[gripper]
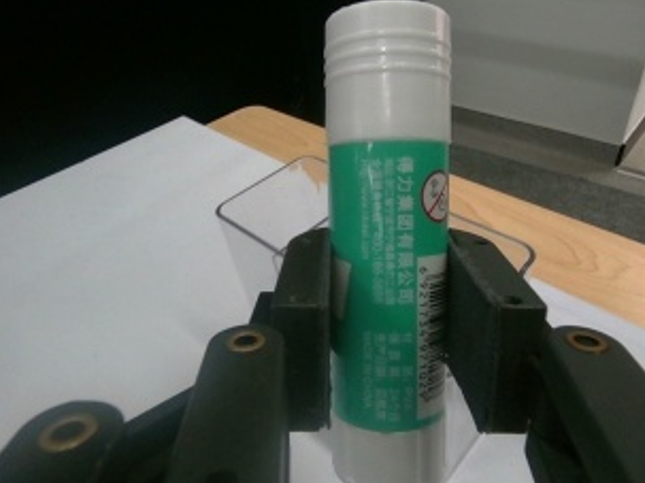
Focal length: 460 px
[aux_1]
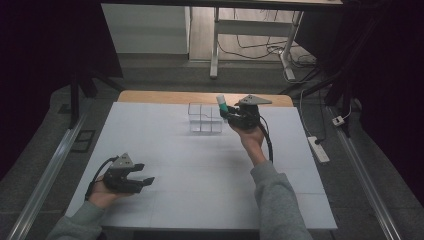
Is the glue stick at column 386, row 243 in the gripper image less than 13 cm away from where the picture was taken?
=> Yep
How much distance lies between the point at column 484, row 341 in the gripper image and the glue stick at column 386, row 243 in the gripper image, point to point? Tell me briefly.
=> Estimated: 2.5 cm.
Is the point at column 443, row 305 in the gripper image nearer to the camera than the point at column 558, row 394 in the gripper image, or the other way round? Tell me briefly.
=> The closer one is the point at column 558, row 394 in the gripper image.
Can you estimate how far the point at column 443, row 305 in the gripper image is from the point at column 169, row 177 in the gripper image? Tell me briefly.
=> 40.5 cm or so.
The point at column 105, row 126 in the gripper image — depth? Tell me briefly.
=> Depth: 79.2 cm.
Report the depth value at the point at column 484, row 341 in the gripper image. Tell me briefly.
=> 7.6 cm.
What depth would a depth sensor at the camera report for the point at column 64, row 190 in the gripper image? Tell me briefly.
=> Depth: 45.7 cm.
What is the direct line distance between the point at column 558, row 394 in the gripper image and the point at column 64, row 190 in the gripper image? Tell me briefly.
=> Best guess: 48.8 cm.
